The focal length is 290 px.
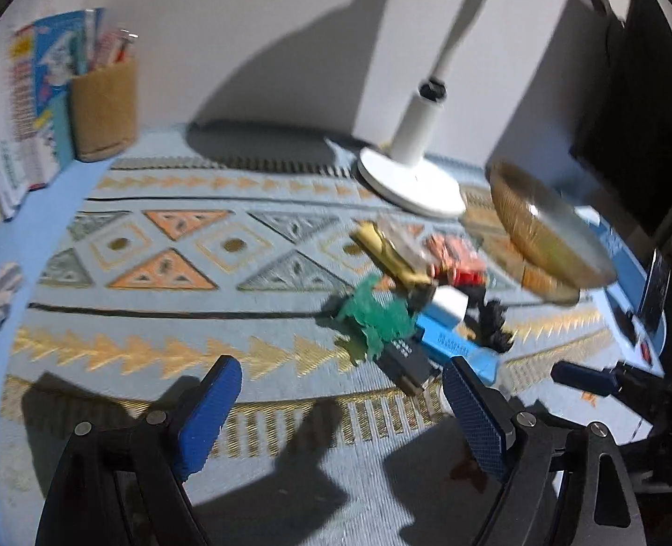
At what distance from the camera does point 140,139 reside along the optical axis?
0.961 ft

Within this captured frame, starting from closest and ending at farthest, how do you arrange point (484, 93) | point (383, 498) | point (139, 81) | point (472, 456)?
point (383, 498)
point (472, 456)
point (139, 81)
point (484, 93)

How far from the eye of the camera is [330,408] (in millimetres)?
149

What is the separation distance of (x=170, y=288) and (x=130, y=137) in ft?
0.86

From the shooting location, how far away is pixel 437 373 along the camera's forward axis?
0.18 meters

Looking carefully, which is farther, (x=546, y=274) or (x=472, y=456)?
(x=546, y=274)

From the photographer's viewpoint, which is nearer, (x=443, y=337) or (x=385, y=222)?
(x=443, y=337)

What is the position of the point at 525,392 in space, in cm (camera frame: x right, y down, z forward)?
(15.9, 9.9, 18.7)

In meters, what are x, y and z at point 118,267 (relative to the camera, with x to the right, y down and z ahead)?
(-0.161, -0.005, 0.168)

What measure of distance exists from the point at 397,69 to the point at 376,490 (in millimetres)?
460

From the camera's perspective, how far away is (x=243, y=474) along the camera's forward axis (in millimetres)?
111

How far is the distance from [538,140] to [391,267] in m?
0.49

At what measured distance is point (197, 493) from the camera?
0.316 ft

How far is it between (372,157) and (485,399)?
0.34 m

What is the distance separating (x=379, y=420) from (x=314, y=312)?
3.23 inches

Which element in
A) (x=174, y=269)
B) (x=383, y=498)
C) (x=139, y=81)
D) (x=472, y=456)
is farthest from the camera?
(x=139, y=81)

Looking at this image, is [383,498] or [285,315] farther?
[285,315]

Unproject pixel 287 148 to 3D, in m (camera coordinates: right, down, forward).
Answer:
(-0.063, -0.163, 0.348)

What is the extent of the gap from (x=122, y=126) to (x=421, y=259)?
0.38 metres

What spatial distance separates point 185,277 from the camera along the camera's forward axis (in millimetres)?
181

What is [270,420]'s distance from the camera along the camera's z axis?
0.445 ft

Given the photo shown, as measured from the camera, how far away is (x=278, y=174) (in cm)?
30.0

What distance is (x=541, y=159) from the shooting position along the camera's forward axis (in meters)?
0.47
